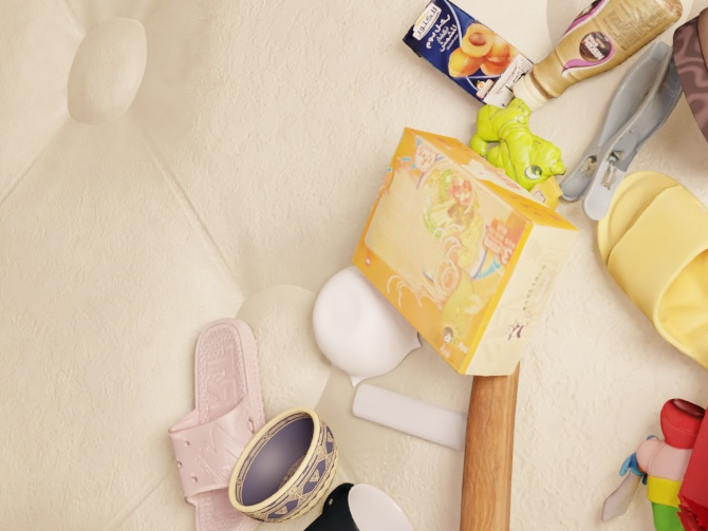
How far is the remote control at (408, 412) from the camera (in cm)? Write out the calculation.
Opposite edges: (353, 399), (465, 435)
Real size across the line of sight ≈ 11.1 cm
Apparent size = sqrt((465 - 353)^2 + (435 - 399)^2) = 118 px
Focal length ≈ 970 px
Depth = focal length * real size / apparent size = 970 * 11.1 / 118 = 91.2 cm
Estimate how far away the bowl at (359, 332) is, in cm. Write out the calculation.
Opposite edges: (320, 289), (395, 367)
Real size across the line of sight ≈ 10.6 cm
Apparent size = sqrt((395 - 320)^2 + (367 - 289)^2) = 108 px
Depth = focal length * real size / apparent size = 970 * 10.6 / 108 = 95.2 cm
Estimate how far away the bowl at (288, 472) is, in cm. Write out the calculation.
Opposite edges: (282, 413), (282, 522)
Real size across the line of sight ≈ 10.4 cm
Apparent size = 522 - 413 = 109 px
Depth = focal length * real size / apparent size = 970 * 10.4 / 109 = 92.6 cm
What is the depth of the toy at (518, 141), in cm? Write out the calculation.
Opposite edges: (484, 105), (541, 183)
Real size across the line of sight ≈ 8.9 cm
Apparent size = sqrt((541 - 484)^2 + (183 - 105)^2) = 97 px
Depth = focal length * real size / apparent size = 970 * 8.9 / 97 = 89.0 cm
